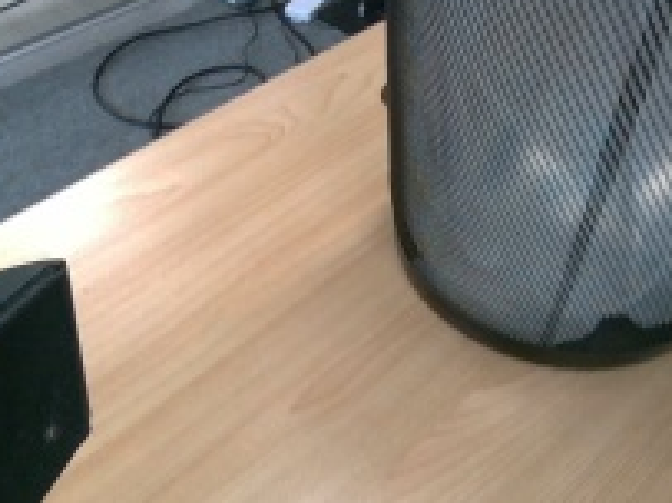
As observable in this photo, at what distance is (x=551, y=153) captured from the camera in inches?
10.22

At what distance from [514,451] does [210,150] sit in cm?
27.2

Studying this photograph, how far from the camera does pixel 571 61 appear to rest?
9.08 inches

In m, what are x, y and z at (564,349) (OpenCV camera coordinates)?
(0.111, 0.047, 0.339)

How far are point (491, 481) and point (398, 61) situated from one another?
0.611 feet

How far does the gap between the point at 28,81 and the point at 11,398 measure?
1.70 metres

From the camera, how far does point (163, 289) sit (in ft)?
1.29

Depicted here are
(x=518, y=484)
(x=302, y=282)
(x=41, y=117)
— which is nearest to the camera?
(x=518, y=484)

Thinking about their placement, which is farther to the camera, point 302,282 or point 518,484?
point 302,282

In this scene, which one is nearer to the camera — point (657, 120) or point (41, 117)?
point (657, 120)

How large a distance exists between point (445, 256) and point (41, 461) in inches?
10.64

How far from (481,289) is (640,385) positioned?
0.10 metres

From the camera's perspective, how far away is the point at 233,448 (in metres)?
0.33

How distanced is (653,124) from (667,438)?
16.1 cm

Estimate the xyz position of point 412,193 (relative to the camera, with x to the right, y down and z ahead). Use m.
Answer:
(0.037, -0.027, 0.342)

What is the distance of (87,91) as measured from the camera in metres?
1.59

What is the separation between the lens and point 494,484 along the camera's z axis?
12.15 inches

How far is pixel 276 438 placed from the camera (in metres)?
0.33

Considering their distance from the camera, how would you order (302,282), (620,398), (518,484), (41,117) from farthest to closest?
(41,117), (302,282), (620,398), (518,484)

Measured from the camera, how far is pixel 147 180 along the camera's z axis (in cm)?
45.4

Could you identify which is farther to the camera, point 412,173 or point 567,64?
point 412,173

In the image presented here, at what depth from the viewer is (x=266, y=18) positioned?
1768mm

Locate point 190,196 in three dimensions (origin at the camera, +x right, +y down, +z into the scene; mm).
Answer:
(-86, -32, 444)
